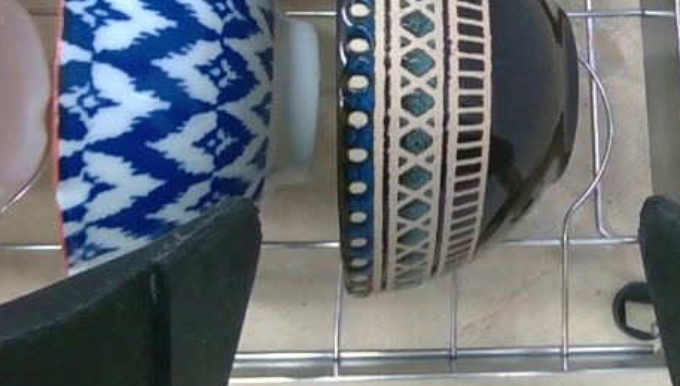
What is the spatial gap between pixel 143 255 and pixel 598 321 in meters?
0.202

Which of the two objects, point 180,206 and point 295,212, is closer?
point 180,206

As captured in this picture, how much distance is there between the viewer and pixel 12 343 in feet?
0.254

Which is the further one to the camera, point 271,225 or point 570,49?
point 271,225

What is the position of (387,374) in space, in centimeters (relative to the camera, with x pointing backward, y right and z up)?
(-26.4, 2.0, -7.2)

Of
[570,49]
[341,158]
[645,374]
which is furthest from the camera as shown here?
[645,374]

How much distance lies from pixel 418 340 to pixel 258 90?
14.4 cm

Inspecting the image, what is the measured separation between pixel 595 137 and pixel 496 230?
0.412ft

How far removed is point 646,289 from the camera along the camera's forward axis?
254mm

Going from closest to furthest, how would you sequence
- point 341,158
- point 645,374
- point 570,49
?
point 341,158
point 570,49
point 645,374

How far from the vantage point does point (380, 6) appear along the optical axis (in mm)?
130

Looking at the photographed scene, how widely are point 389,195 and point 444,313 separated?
138mm

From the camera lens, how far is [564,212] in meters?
0.261

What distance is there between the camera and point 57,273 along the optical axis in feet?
0.923

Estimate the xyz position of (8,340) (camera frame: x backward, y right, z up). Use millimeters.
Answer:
(-79, -35, -16)

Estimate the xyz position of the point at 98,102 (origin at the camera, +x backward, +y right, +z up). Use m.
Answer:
(-0.137, -0.047, 0.018)

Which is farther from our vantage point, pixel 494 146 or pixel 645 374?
pixel 645 374

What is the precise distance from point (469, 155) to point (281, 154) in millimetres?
56

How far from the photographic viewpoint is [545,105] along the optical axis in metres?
0.150

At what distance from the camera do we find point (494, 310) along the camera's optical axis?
26.1 cm

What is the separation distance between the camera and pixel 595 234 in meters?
0.259

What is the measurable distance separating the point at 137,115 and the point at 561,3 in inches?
7.80

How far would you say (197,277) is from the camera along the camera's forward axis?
123mm
